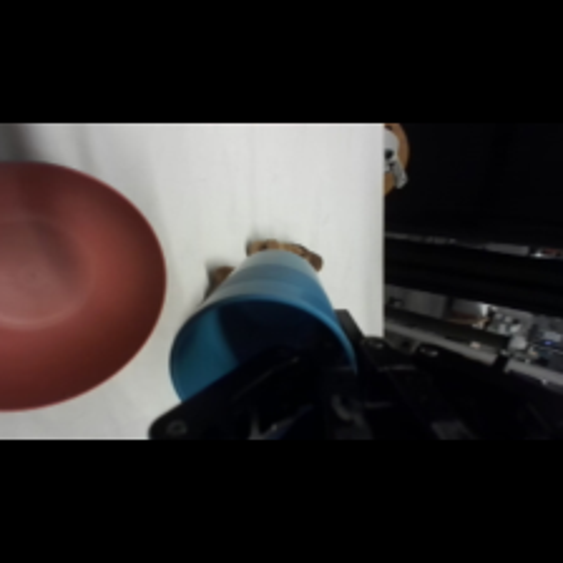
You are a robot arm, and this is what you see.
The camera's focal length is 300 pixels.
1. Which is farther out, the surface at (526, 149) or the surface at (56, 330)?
The surface at (526, 149).
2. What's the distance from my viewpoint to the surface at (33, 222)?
24.8 cm.
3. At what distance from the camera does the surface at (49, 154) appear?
24.9 cm.
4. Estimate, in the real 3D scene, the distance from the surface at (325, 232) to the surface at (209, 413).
49.3 cm.
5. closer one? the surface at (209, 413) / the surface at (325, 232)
The surface at (209, 413).
